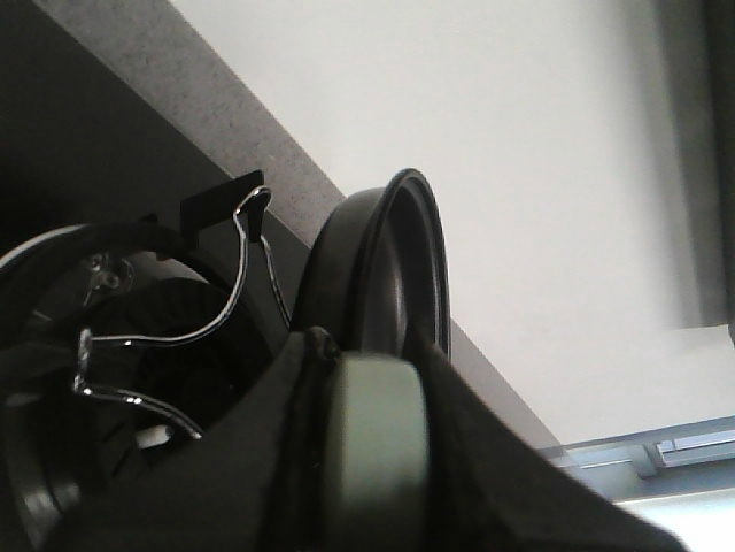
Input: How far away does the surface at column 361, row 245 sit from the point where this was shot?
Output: 16.0 centimetres
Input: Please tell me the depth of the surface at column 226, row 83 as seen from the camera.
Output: 40.7 centimetres
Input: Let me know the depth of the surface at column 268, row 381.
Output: 9.6 centimetres
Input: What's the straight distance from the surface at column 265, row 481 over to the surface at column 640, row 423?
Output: 112.8 centimetres
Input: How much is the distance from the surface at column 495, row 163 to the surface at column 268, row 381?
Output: 43.9 centimetres
